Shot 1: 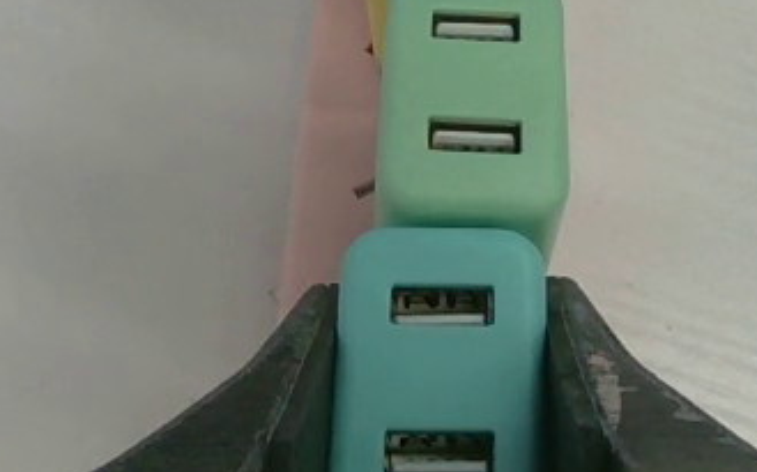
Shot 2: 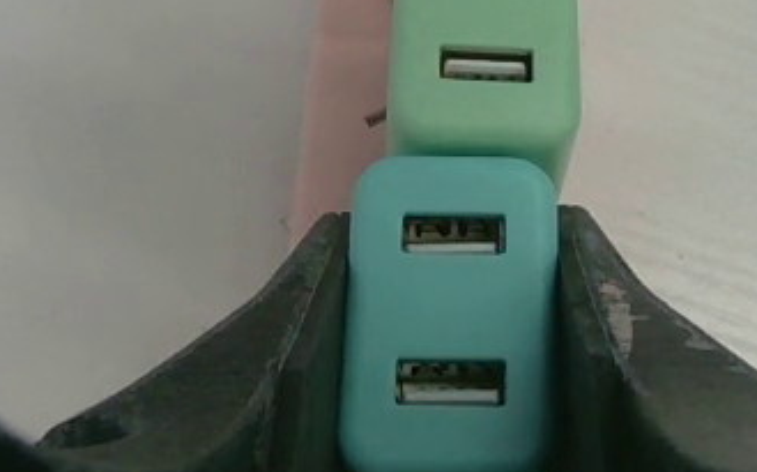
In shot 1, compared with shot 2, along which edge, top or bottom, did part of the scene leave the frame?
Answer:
Bottom
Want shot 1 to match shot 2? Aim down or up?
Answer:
Down
